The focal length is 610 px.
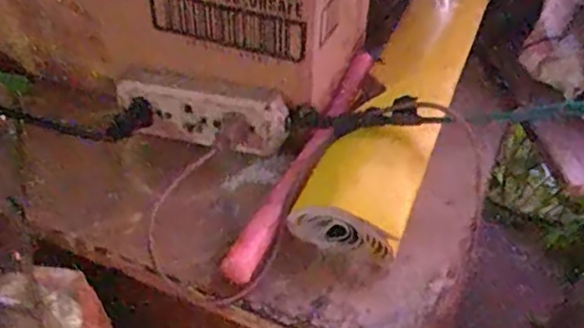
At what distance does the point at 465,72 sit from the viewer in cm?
54.8

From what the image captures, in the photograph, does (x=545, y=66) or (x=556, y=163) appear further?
(x=545, y=66)

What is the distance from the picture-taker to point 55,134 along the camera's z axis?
484 millimetres

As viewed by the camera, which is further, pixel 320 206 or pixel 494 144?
pixel 494 144

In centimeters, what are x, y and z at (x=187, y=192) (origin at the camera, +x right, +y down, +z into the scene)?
(-8.2, 2.2, 47.4)

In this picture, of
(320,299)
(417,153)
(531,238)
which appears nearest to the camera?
(320,299)

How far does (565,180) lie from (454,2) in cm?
23.1

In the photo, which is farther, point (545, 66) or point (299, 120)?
point (545, 66)

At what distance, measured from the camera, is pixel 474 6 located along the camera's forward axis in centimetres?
62.4

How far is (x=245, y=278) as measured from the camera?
0.375 metres

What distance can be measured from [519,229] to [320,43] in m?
0.214

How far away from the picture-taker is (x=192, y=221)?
0.488m

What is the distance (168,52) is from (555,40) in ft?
1.182

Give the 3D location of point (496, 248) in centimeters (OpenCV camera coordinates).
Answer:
(15.9, 6.5, 47.1)

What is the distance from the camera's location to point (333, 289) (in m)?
0.380

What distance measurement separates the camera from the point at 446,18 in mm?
591

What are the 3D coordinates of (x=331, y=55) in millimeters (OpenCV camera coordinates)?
(32, -86, 483)

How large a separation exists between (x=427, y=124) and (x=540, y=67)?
0.193 metres

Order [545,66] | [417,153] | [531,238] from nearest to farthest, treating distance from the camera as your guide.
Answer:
[417,153] → [531,238] → [545,66]

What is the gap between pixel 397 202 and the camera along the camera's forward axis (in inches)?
16.50

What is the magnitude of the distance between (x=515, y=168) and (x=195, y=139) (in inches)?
10.17

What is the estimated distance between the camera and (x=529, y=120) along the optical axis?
0.517 metres

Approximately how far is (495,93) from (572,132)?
0.074 metres
